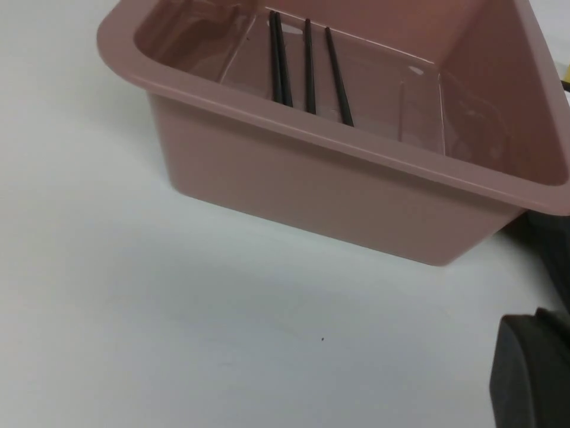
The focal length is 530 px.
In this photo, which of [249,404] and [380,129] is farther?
[380,129]

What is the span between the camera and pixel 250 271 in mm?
269

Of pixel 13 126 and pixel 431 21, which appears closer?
pixel 13 126

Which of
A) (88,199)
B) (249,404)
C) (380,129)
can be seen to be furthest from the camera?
(380,129)

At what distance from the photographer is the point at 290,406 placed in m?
0.22

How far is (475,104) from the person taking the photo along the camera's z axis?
361 mm

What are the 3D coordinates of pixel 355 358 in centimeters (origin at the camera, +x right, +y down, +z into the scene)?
(3.3, 6.8, 24.8)

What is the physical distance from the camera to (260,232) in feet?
0.95

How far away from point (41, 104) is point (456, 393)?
271mm

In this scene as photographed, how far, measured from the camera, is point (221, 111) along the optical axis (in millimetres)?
209

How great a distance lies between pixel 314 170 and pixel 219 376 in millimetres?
98

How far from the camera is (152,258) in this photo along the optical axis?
0.853ft

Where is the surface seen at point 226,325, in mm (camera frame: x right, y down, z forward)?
(-26, 50, 244)

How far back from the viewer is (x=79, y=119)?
31.6 cm

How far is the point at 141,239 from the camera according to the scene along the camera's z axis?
0.875 ft

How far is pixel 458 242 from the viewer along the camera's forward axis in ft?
0.89

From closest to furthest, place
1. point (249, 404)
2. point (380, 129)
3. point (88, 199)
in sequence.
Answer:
point (249, 404)
point (88, 199)
point (380, 129)

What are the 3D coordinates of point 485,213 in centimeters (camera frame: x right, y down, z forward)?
(9.2, 0.0, 24.1)

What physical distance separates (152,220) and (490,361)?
7.30 inches

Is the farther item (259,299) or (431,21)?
(431,21)

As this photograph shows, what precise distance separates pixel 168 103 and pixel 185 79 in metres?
0.01

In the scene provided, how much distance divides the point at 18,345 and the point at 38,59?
0.658ft

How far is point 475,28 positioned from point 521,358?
377 millimetres
